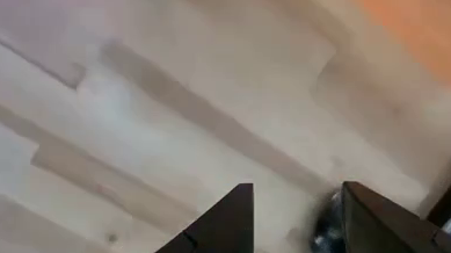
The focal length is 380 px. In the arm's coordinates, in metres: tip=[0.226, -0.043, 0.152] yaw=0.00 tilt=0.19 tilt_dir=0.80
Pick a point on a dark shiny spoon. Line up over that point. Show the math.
Dark shiny spoon: at (326, 241)
Where the gripper would land: (252, 114)
Error right in the image ≈ 0.059 m
Error up in the image ≈ -0.104 m
Image right, in the arm's axes = (cos(yaw), sin(yaw)) = (cos(0.00), sin(0.00)) = (1.000, 0.000)
Image up, in the arm's axes = (-sin(yaw), cos(yaw)) = (0.000, 1.000)
Move = error right · image right + error up · image up = 0.059 · (1.000, 0.000) + (-0.104) · (0.000, 1.000) = (0.059, -0.104) m
Goal = tip + move = (0.226, -0.043) + (0.059, -0.104) = (0.285, -0.147) m
Length of the move = √(0.059² + (-0.104)²) = 0.120 m
Lined up before the move (within 0.02 m)? 0.120 ≥ 0.02, so no
